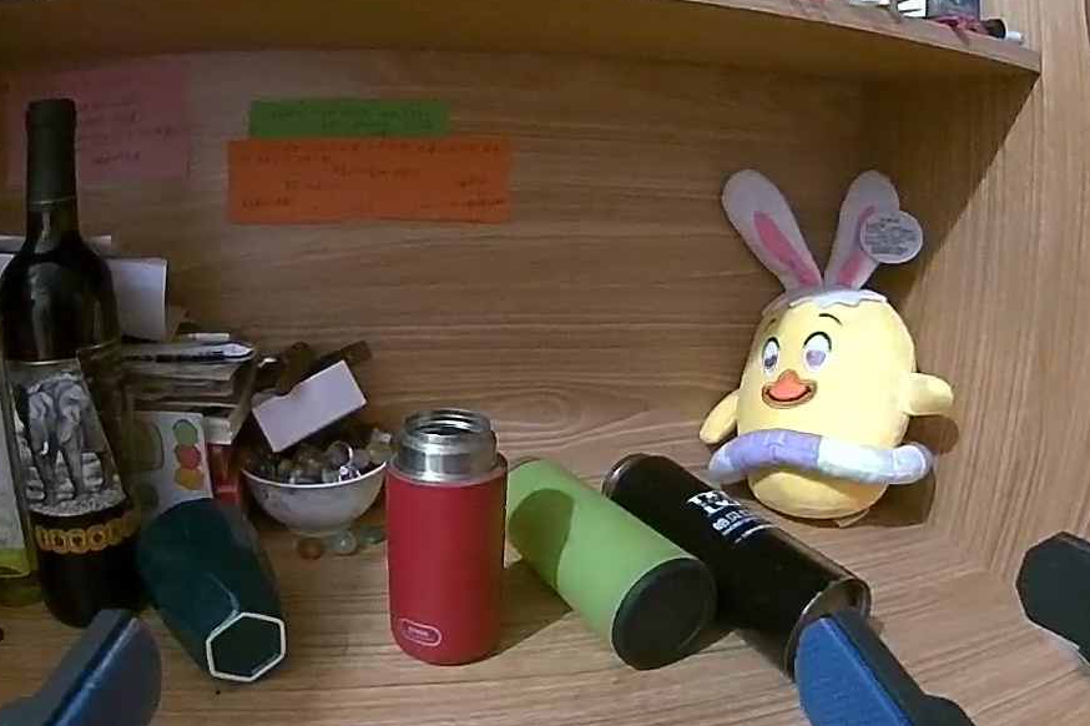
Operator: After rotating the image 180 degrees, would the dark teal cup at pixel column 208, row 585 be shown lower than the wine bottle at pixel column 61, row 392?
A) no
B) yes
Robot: A)
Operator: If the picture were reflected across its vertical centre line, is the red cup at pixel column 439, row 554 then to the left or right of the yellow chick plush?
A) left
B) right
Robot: B)
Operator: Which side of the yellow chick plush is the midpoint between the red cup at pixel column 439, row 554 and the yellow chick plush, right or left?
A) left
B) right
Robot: A)
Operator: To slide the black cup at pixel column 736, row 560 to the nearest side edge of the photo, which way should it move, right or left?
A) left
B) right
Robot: B)
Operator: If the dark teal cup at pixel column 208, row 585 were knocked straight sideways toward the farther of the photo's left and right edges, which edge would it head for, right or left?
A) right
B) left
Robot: A)
